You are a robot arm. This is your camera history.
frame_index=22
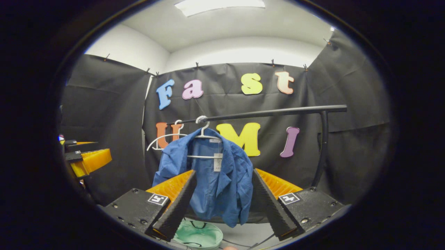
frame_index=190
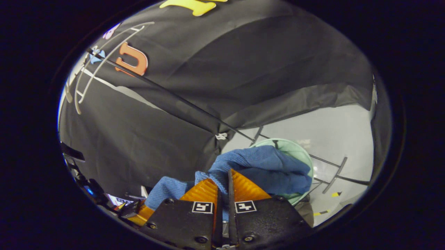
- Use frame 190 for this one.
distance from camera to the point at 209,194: 0.084 m.
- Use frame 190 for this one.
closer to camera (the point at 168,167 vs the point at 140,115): The point at 140,115.
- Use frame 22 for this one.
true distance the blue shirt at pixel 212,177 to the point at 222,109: 0.634 m.
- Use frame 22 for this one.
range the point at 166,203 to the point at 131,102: 1.190 m.
